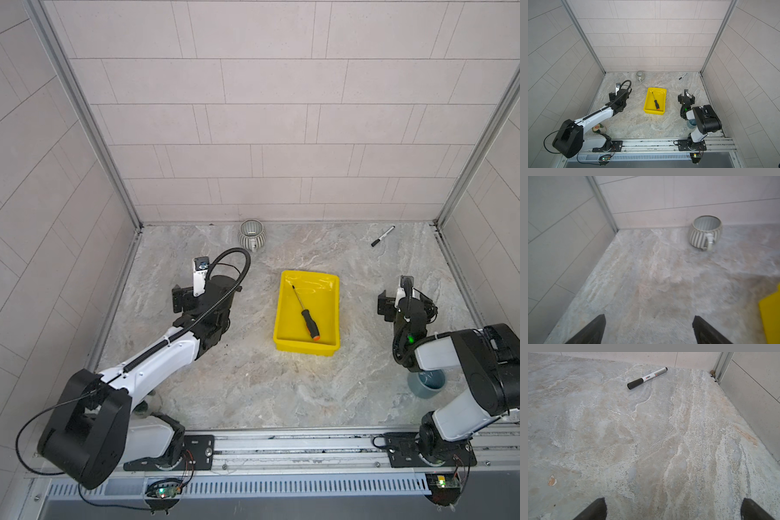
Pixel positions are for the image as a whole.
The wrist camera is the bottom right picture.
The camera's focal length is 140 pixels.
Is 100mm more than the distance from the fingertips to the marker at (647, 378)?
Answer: no
